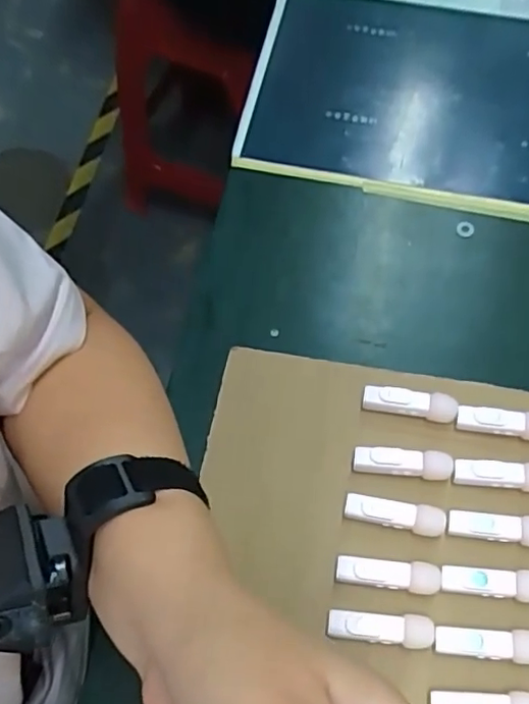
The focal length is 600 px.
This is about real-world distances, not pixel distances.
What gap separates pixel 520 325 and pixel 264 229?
215 mm

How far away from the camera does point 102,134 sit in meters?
1.516

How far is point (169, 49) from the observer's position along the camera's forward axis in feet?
3.607

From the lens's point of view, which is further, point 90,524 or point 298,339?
point 298,339

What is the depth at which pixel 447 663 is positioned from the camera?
1.073 ft

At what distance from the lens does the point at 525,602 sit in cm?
34.1

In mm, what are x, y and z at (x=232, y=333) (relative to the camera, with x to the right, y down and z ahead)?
(-22, -11, 453)

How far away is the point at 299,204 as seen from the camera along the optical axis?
516 mm

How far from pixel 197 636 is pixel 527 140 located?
0.503 metres

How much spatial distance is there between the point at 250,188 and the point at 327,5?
0.774 feet

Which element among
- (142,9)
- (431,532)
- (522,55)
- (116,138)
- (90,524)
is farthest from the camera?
(116,138)

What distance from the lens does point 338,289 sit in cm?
47.7

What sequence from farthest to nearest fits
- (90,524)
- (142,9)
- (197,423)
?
(142,9), (197,423), (90,524)

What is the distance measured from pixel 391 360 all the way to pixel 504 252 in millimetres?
136

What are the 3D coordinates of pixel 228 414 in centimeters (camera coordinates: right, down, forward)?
(-2.4, 4.5, 41.8)

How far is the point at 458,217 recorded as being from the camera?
1.636 feet

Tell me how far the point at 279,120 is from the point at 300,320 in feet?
0.695

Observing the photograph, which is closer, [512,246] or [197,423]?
[197,423]

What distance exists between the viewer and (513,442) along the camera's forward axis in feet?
1.304

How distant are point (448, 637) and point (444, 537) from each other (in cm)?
6.2

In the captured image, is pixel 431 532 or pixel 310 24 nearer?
pixel 431 532

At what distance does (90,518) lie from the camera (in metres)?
0.242

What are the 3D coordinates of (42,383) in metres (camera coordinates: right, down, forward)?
(-0.111, 0.018, 0.313)
